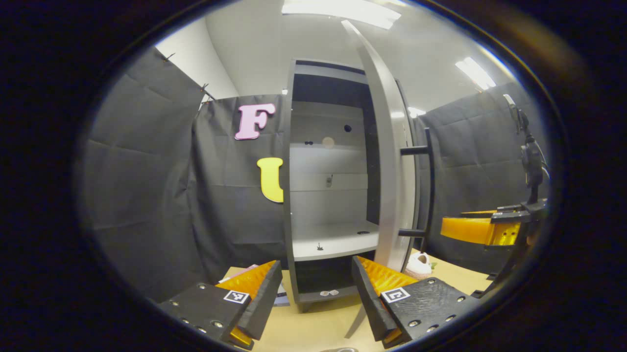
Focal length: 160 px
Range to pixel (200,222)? 0.758 m
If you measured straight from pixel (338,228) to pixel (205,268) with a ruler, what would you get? 0.953 m
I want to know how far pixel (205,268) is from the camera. 0.705 m
